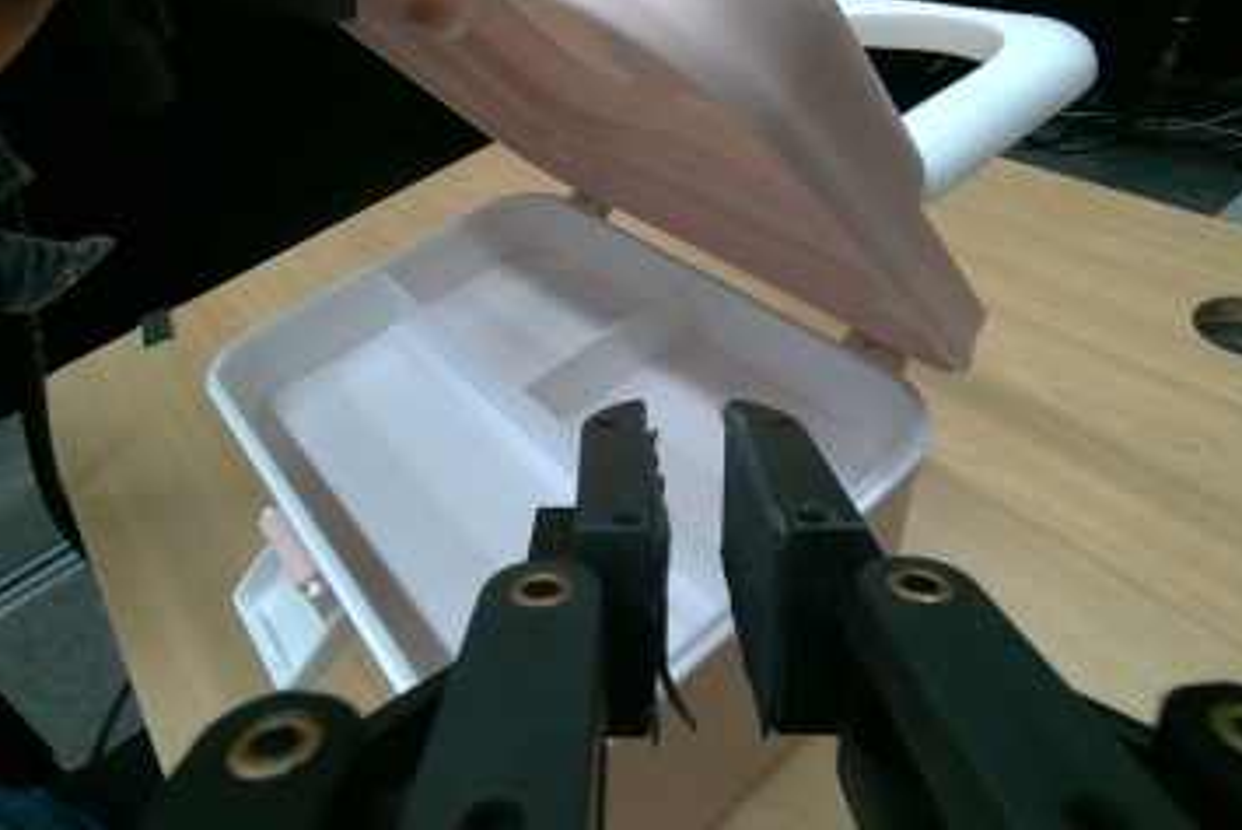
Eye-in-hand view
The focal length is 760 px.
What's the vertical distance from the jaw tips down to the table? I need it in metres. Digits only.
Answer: 0.207
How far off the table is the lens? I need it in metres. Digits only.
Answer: 0.292
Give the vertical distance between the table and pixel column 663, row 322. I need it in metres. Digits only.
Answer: 0.117
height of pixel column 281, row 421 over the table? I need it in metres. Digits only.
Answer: 0.106
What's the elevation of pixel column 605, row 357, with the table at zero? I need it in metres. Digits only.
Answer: 0.118
